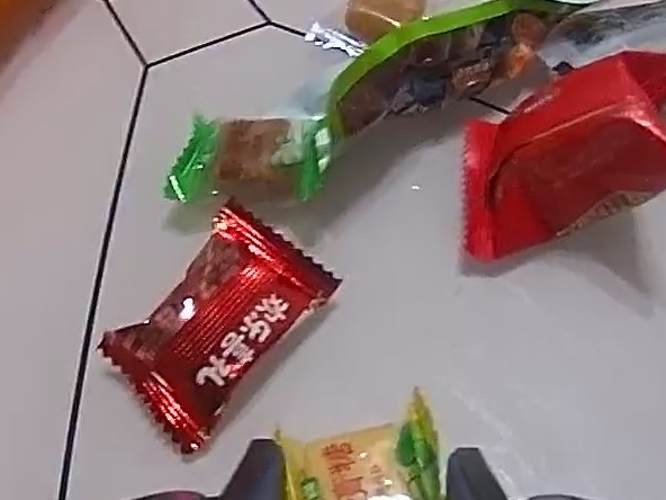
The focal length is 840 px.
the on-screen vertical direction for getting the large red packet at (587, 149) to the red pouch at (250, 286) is down
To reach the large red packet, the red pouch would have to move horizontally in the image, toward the right.
